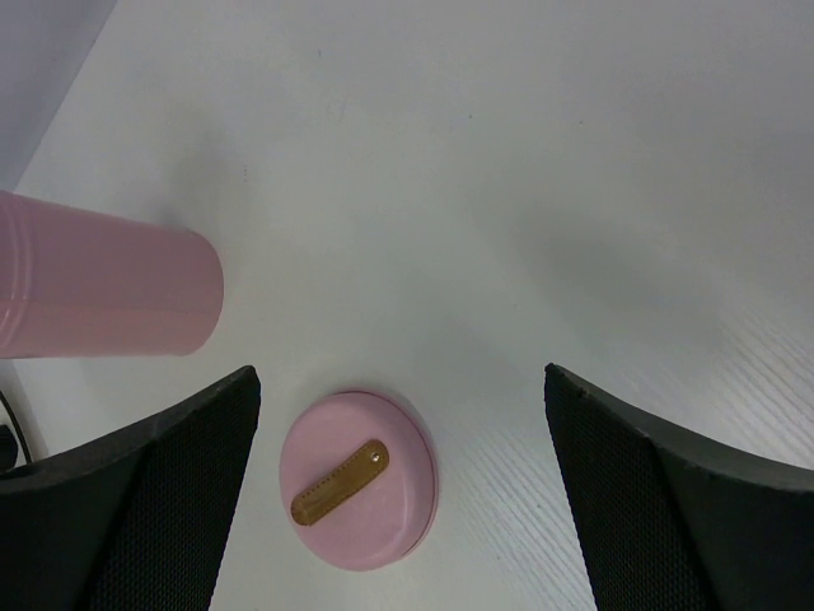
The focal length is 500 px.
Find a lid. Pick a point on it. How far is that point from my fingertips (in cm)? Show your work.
Where the fingertips would meet: pixel (398, 376), depth ≈ 14.9 cm
Lid: pixel (359, 477), depth ≈ 28.7 cm
Ahead = object depth − fingertip depth = 28.7 − 14.9 = 13.8 cm
Right of the fingertips ≈ -2.4 cm
Down from the fingertips ≈ 7.8 cm
Straight-line distance = √(ahead² + right² + down²) = √(13.8² + (-2.4)² + 7.8²) = 16.0 cm
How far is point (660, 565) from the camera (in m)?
0.08
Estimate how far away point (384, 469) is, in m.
0.28
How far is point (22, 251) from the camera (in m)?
0.27
